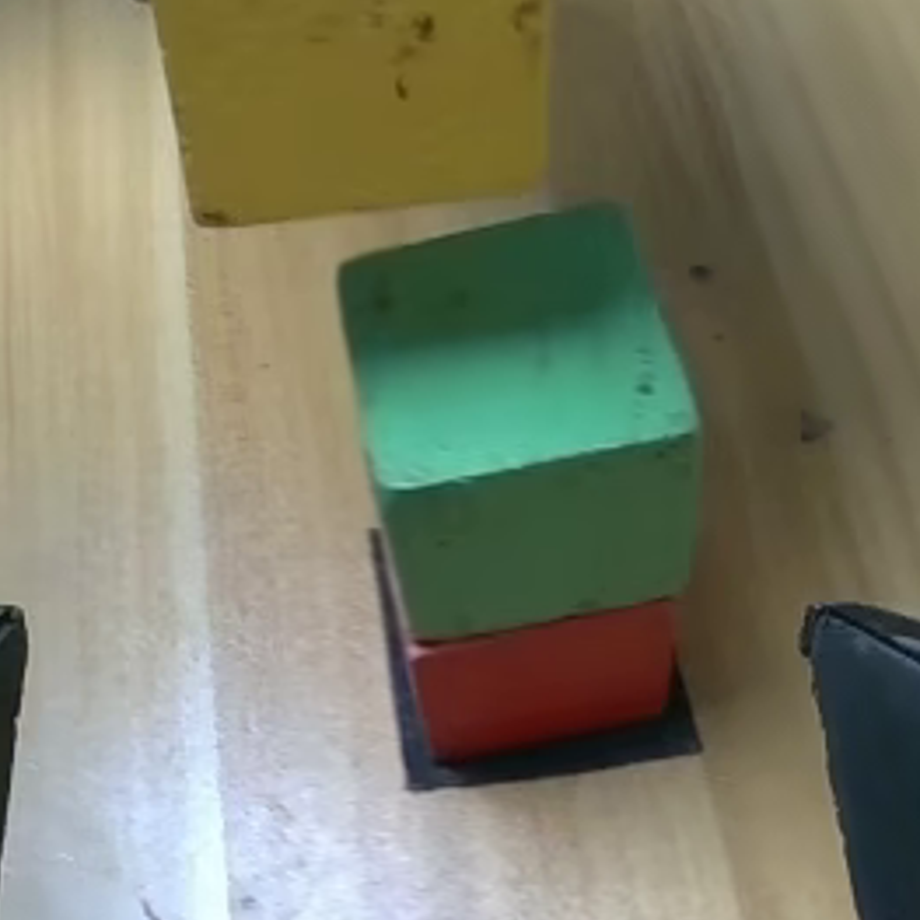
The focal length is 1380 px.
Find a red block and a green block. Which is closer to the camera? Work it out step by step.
Red block: pixel (547, 676), depth: about 20.8 cm
Green block: pixel (519, 418), depth: about 17.3 cm
Compare the depths: 17.3 < 20.8
Answer: green block
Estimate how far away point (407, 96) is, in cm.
14.9
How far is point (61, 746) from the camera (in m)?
0.242
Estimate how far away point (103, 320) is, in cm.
29.4
